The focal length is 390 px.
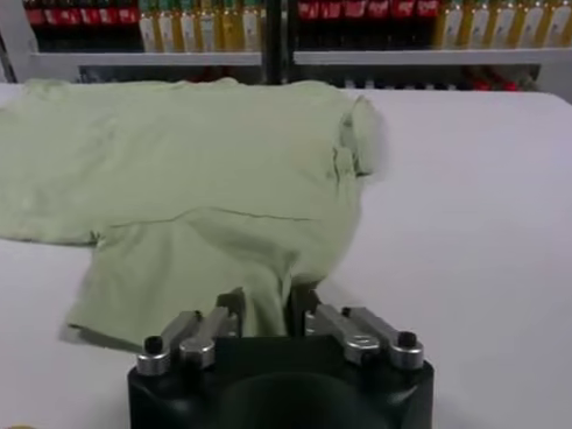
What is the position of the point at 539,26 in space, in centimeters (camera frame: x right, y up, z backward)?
(74.6, 55.4, -119.5)

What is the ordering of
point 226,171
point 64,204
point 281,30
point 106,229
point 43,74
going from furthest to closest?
point 43,74 > point 281,30 > point 226,171 > point 64,204 > point 106,229

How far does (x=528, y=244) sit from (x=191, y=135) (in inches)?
13.44

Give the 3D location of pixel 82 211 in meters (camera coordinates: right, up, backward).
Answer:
(-0.171, 0.002, -0.310)

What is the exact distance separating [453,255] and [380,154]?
0.163 m

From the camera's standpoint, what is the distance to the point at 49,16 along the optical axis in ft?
4.308

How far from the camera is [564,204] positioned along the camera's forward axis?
34.7cm

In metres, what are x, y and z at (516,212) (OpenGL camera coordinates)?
(0.191, 0.001, -0.334)

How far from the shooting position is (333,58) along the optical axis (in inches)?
49.97

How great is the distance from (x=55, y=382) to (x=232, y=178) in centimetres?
22.4

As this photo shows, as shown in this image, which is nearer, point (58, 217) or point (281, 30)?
point (58, 217)

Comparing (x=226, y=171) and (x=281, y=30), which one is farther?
(x=281, y=30)

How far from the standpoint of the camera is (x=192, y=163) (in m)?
0.387

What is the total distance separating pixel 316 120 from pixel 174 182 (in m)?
0.207

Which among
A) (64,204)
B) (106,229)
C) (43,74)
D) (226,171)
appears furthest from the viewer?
(43,74)

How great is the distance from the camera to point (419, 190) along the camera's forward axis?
359mm

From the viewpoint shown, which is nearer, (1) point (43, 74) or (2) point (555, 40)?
(2) point (555, 40)

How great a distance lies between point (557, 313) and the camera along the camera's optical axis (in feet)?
0.797

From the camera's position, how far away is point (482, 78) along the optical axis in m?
1.400

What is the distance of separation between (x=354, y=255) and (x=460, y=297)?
0.071 metres

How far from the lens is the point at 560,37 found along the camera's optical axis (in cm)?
120.7

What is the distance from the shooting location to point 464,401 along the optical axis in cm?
19.1

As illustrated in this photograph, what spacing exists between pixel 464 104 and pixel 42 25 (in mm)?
1470
